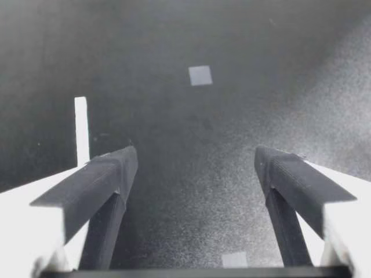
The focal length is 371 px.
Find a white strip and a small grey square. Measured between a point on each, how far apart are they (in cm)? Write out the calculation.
White strip: at (80, 130), depth ≈ 30.2 cm
Small grey square: at (199, 76), depth ≈ 32.6 cm
Gap in the image plane ≈ 10.8 cm
Depth gap = 32.6 − 30.2 = 2.4 cm
Total distance = √(gap in the image plane² + depth gap²) = √(10.8² + 2.4²) = 11.1 cm
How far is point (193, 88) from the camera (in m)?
0.322
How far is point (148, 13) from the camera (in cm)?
34.3
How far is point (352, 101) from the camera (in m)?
0.329
